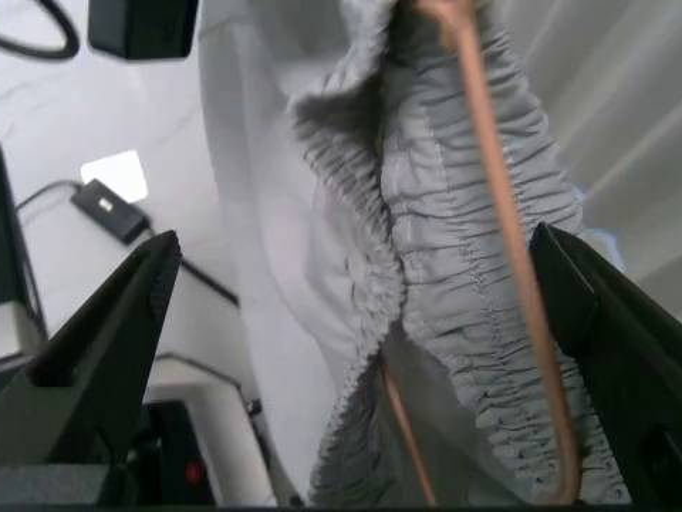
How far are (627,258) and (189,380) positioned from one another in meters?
1.14

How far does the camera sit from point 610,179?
1203mm

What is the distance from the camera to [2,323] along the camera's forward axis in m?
0.40

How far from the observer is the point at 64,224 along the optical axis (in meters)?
1.20

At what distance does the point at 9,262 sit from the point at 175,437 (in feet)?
1.88

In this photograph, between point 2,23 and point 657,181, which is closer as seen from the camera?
point 657,181

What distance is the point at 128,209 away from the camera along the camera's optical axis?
1208 mm

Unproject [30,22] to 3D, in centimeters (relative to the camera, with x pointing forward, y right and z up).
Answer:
(147.7, -104.8, 78.9)

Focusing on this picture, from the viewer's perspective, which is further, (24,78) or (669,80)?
(24,78)

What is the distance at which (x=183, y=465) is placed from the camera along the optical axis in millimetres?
861

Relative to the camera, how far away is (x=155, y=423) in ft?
2.91

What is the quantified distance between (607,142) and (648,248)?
0.29 metres

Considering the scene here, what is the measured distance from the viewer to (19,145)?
1.29 meters

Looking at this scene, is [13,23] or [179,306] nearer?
[179,306]

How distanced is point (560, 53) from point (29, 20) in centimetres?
166.2

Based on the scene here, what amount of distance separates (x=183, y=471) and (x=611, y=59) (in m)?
1.32

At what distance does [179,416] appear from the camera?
2.970 ft

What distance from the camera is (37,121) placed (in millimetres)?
1326

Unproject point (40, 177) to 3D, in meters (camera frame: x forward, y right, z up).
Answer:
(1.252, -0.855, 0.225)

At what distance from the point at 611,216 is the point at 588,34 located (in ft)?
1.51

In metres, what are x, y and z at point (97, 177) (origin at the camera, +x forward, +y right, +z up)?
(1.270, -0.698, 0.226)
